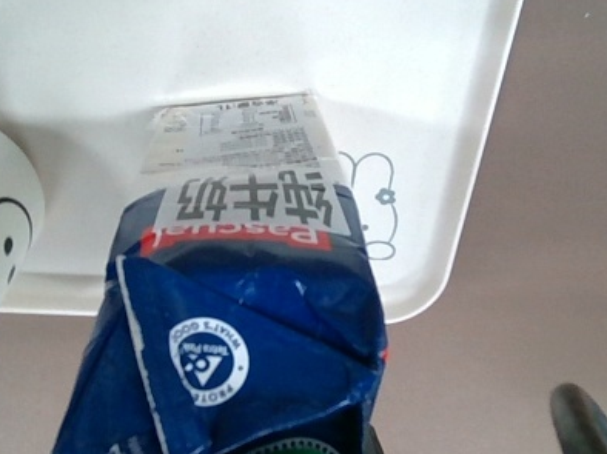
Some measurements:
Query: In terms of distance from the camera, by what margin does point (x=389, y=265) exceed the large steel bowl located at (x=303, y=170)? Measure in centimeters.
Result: This photo doesn't show any large steel bowl.
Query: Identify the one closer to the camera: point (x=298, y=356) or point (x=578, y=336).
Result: point (x=298, y=356)
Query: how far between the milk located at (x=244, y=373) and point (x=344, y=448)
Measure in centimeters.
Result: approximately 2.5 centimetres
